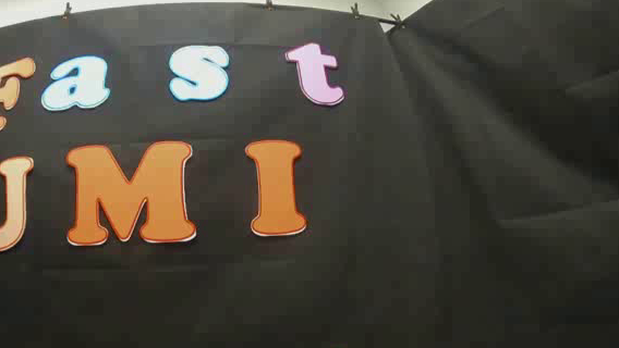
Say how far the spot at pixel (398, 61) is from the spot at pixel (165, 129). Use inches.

43.6 in.

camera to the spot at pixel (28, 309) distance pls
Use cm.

76.5 cm.

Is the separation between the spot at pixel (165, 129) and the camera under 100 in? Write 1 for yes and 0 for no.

1

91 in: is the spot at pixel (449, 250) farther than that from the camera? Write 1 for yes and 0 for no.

0

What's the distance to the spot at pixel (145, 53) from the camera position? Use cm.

117.5 cm.

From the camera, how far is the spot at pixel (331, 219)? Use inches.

44.8 in.

